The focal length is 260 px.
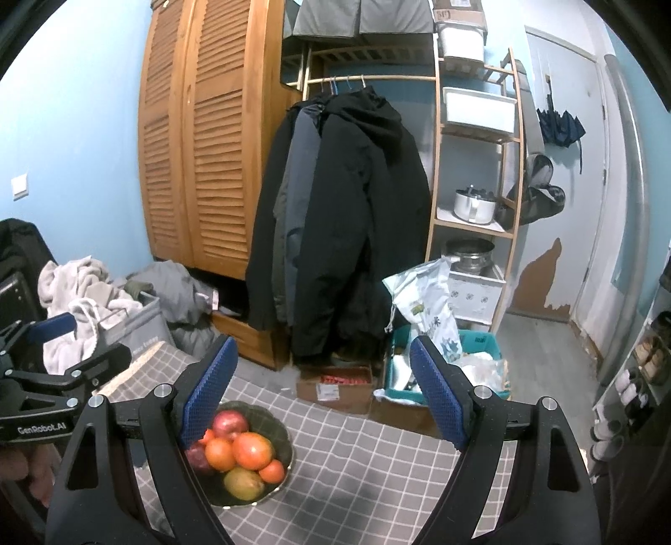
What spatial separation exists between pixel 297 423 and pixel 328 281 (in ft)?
1.127

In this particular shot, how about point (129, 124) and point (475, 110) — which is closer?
point (475, 110)

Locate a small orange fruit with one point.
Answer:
(206, 437)

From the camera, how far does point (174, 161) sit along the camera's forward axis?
32.61 inches

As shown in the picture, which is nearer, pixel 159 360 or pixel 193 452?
pixel 193 452

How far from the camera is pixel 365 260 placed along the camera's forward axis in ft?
2.245

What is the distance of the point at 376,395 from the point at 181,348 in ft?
2.506

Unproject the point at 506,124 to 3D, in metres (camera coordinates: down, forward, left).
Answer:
(-0.413, 0.506, -0.514)

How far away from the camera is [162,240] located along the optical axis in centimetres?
104.7

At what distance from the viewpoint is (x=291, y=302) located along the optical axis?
72.4 cm

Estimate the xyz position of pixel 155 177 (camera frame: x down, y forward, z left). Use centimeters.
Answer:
(-42.0, 92.0, 75.4)

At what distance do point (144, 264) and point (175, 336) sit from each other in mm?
510

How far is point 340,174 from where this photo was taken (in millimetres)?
611

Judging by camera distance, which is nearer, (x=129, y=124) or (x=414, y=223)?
(x=414, y=223)

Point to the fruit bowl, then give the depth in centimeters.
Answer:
(281, 436), 42.1 centimeters

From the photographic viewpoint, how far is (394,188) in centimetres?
72.1

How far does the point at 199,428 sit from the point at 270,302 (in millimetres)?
720

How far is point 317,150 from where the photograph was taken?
2.089ft

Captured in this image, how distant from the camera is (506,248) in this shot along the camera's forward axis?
92.3 cm
